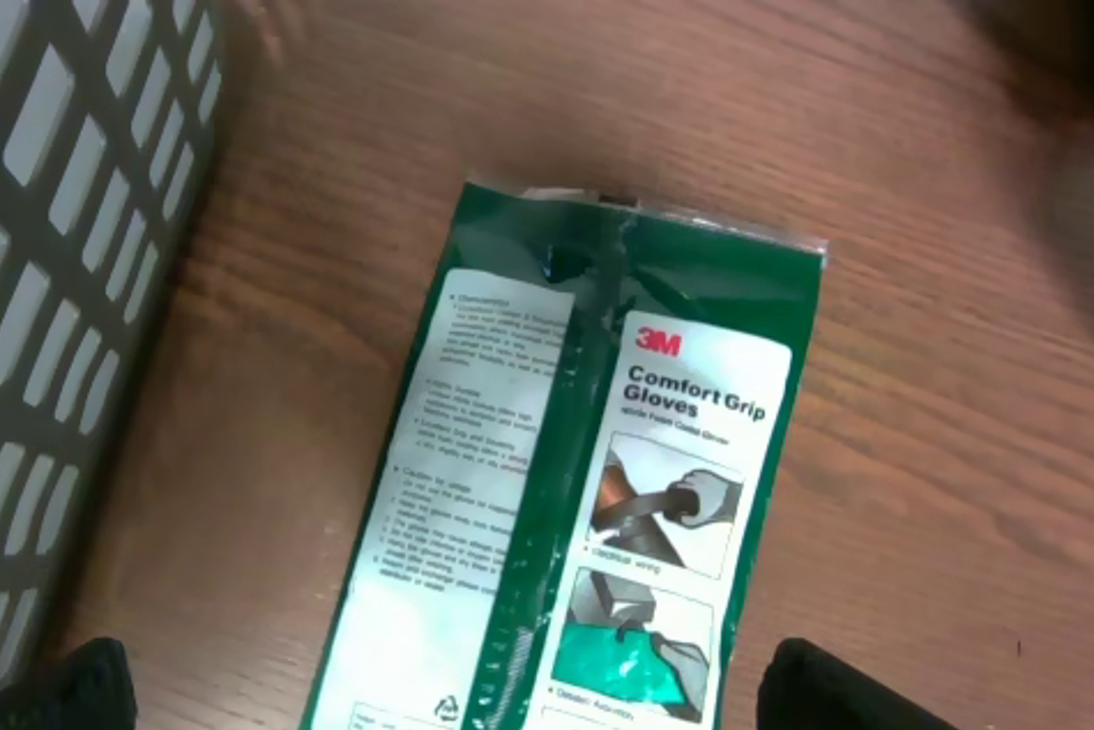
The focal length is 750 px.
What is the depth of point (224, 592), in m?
0.262
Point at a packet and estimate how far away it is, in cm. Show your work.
Position in the image: (519, 682)
Opposite edges: (371, 495), (750, 577)
Apparent size = √((750 - 371)² + (577 - 495)²) = 388 px
Real size ≈ 13.4 cm
Depth = focal length · real size / apparent size = 750 · 13.4 / 388 = 25.9 cm
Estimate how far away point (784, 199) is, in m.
0.310
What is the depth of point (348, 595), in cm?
25.6
